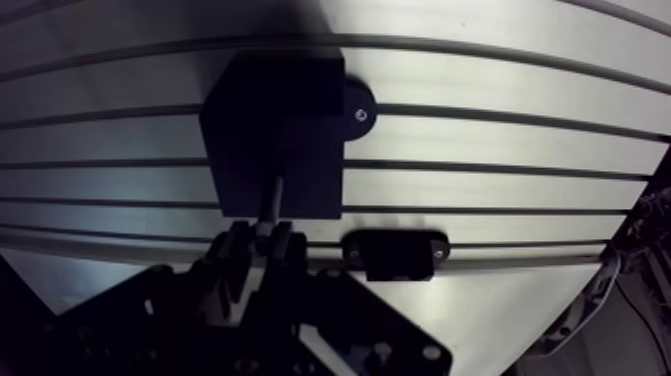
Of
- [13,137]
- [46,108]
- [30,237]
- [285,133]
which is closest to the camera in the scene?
[285,133]

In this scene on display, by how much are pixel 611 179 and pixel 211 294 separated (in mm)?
358

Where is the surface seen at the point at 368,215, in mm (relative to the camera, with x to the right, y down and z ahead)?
(32, 15, 334)

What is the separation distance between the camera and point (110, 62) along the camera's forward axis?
227 millimetres

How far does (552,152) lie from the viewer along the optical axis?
27.6 cm

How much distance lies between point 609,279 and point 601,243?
0.225ft

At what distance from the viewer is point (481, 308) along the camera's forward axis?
1.404ft

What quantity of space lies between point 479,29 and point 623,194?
24.7cm

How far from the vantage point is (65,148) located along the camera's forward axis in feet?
0.921

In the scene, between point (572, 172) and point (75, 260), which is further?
point (75, 260)

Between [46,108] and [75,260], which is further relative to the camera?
[75,260]

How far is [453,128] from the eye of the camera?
0.876 feet

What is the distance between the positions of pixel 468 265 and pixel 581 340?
2.640 m

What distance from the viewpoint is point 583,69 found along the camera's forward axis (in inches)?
8.86

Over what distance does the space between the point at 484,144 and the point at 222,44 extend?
0.664 feet

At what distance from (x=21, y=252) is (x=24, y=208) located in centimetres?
8.8

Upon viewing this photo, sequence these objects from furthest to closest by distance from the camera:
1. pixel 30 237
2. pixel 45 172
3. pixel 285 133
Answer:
pixel 30 237 → pixel 45 172 → pixel 285 133

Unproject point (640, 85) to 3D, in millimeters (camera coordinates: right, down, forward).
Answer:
(250, -91, 224)

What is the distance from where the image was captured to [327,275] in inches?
5.05

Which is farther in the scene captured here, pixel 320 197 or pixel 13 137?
pixel 13 137

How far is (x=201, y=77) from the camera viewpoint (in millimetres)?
240

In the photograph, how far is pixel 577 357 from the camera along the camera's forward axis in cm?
200.2

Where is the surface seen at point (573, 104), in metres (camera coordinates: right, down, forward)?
(0.184, -0.071, 0.242)
